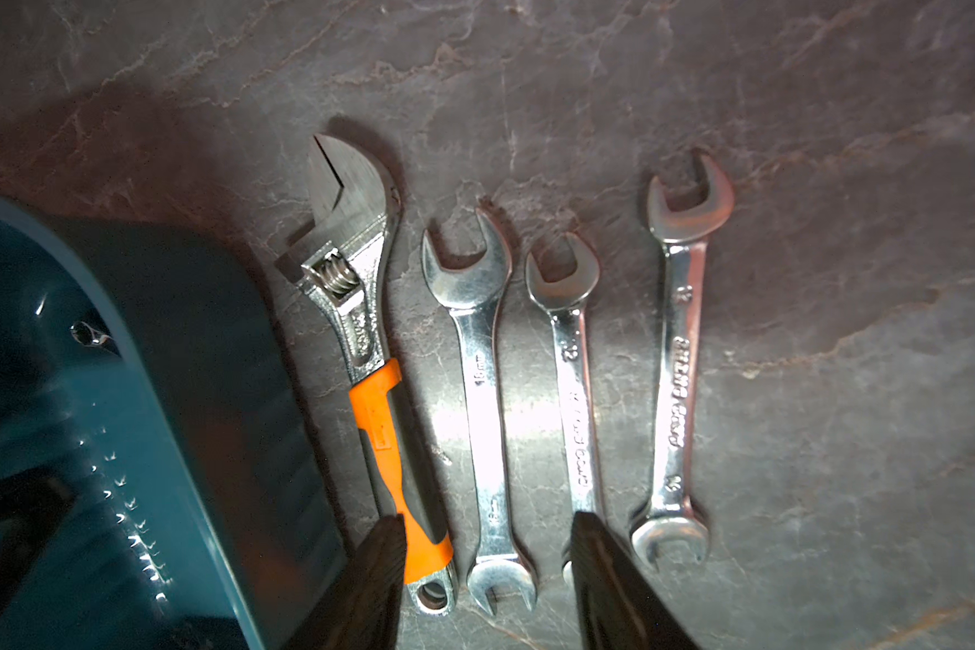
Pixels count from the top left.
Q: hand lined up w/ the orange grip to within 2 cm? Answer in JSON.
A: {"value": false}
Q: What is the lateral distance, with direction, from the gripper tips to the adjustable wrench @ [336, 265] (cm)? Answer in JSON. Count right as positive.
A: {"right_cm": -5.8}
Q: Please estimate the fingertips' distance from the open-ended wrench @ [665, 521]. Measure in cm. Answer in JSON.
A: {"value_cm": 9.8}
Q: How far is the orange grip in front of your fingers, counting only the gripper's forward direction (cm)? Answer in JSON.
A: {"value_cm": 5.5}
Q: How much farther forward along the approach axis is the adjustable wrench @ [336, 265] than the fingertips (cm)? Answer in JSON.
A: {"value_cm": 7.6}
